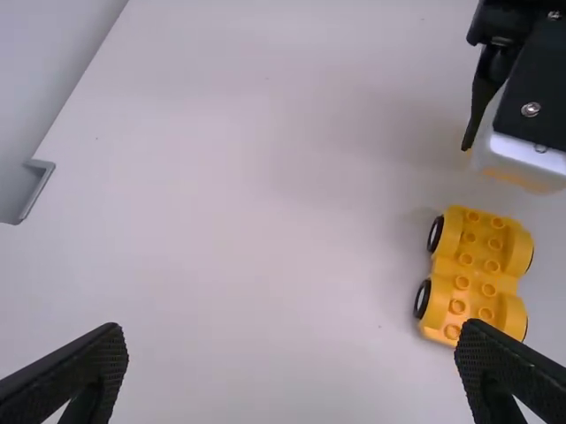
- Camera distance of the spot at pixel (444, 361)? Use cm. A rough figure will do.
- 23 centimeters
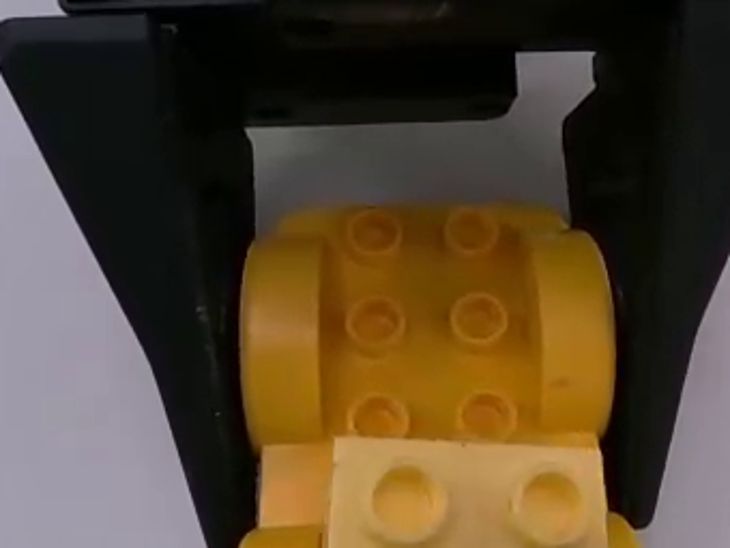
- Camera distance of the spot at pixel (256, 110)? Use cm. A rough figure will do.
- 14 centimeters
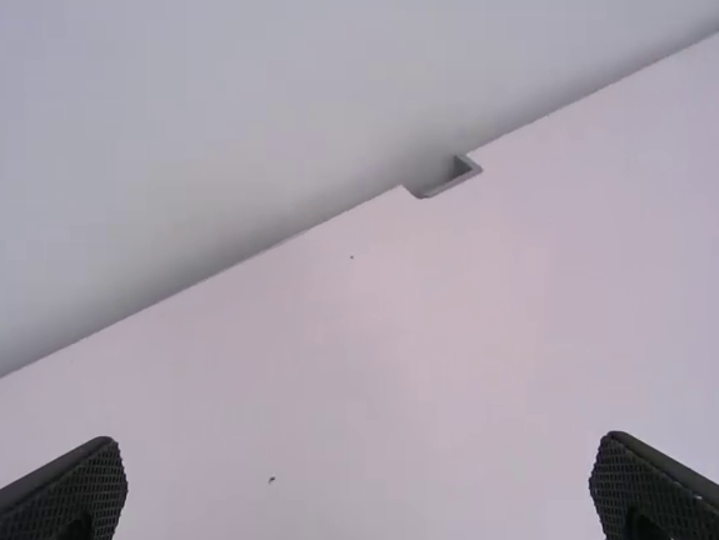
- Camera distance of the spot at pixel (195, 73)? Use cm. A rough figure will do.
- 33 centimeters
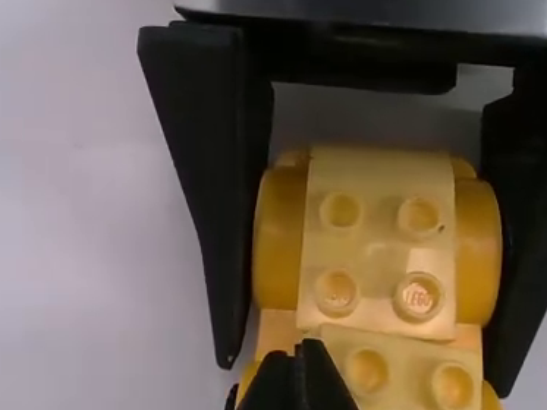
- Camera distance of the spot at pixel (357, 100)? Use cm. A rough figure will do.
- 18 centimeters
